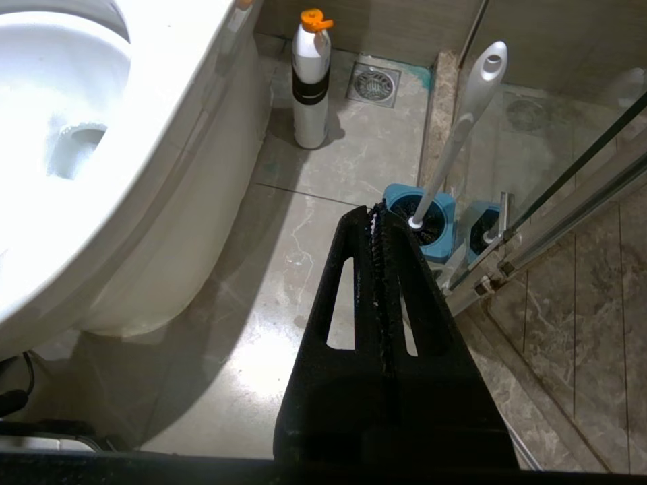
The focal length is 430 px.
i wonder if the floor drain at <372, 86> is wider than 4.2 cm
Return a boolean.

True

